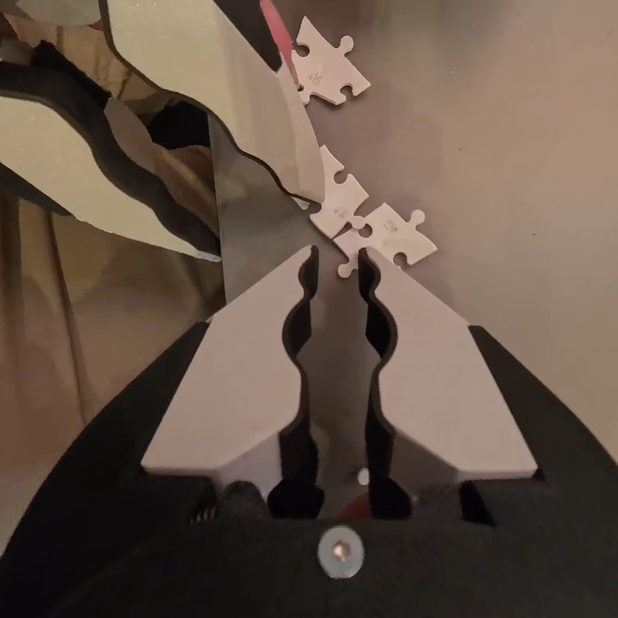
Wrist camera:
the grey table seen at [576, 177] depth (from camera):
6 inches.
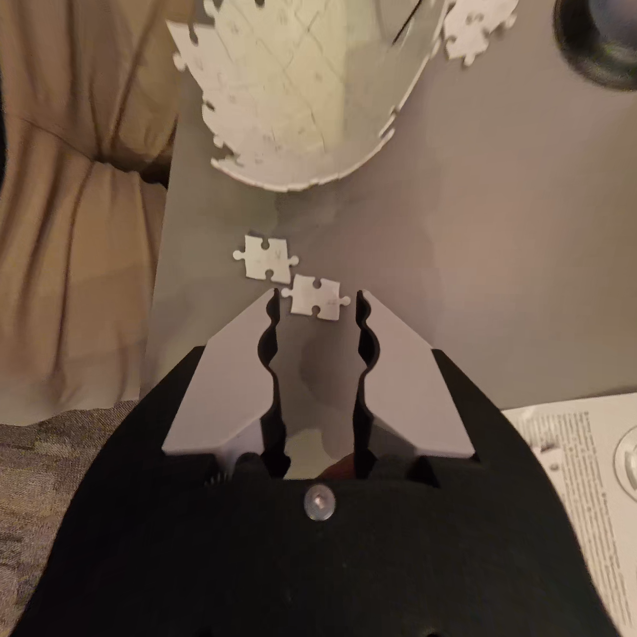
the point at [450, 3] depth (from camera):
7 inches.
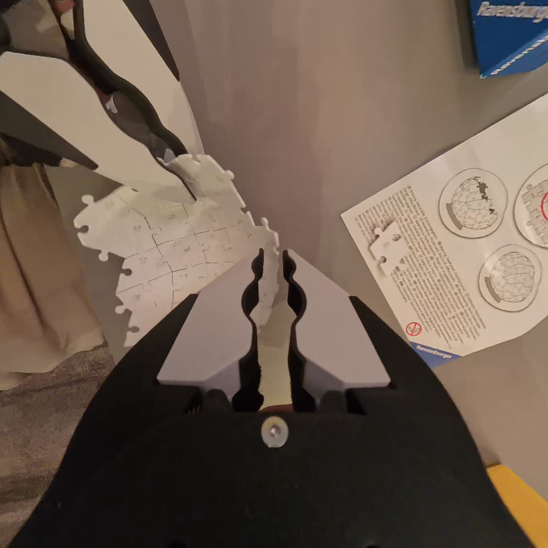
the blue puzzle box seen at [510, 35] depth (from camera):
5 inches.
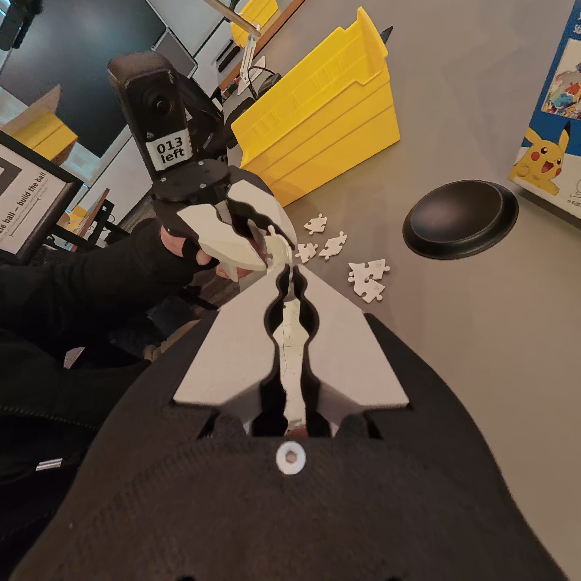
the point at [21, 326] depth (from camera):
13 inches.
